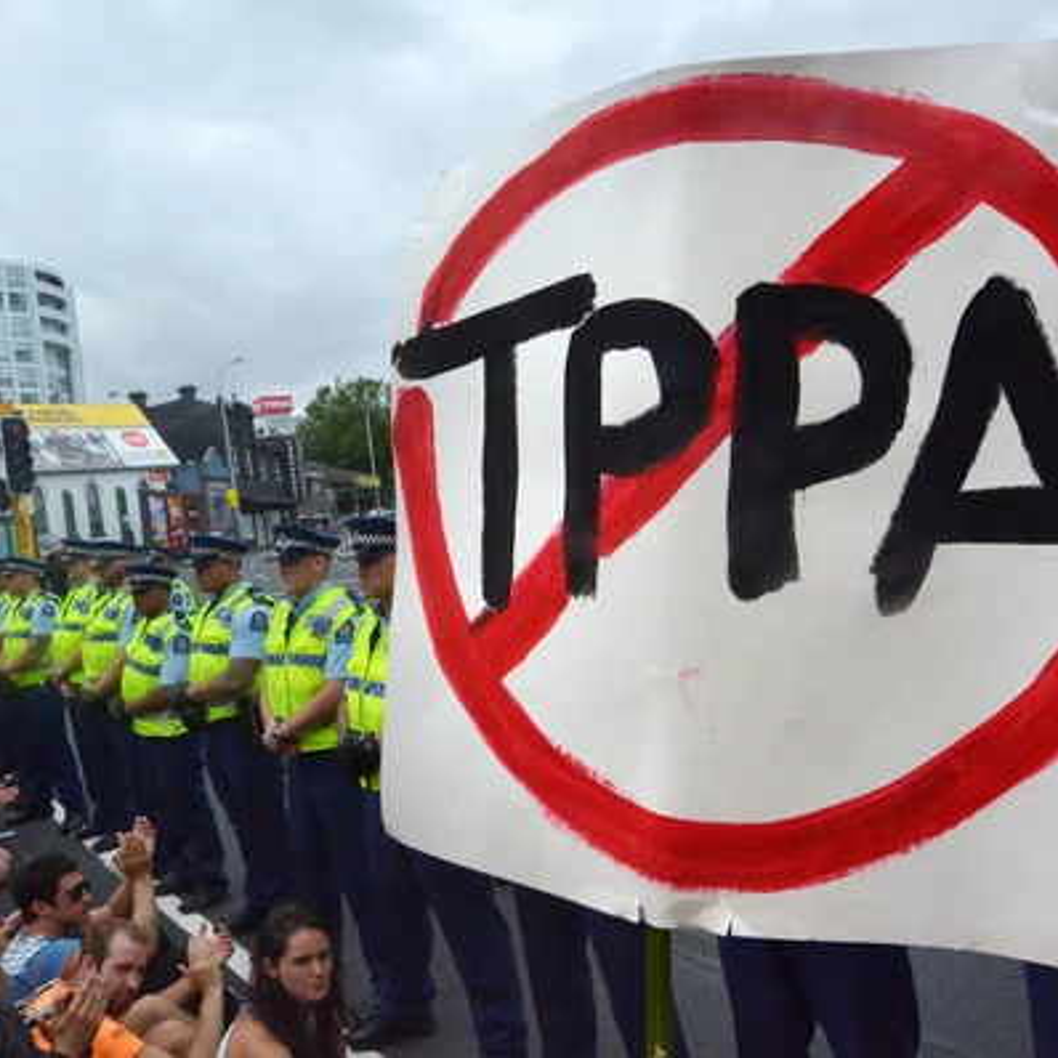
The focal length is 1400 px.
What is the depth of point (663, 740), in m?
2.261
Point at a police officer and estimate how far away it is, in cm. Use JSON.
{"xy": [317, 740], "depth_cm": 488.6}
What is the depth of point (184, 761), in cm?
606.3
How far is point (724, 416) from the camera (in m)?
2.263
